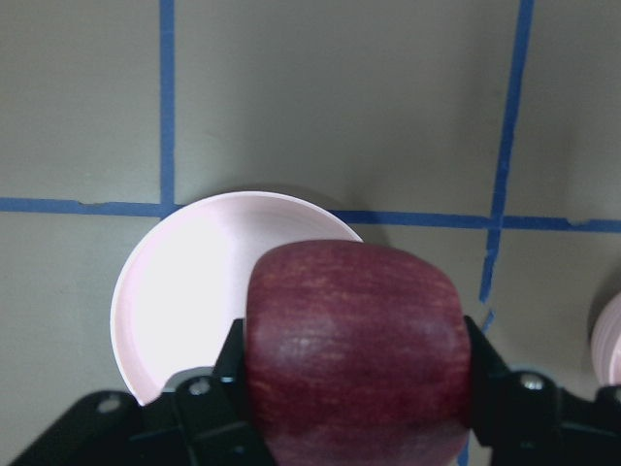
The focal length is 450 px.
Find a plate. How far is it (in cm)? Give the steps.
Location: (181, 283)
Edge pixels: (115, 353), (298, 199)
Apparent size = sqrt((298 - 115)^2 + (353 - 199)^2) = 239 px
Physical size ≈ 16.7 cm
Distance from the camera = focal length * physical size / apparent size = 450 * 16.7 / 239 = 31.4 cm
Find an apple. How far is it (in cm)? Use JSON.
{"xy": [359, 344], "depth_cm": 11.4}
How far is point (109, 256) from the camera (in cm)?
33.1
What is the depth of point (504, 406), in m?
0.108
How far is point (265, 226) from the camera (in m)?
0.324
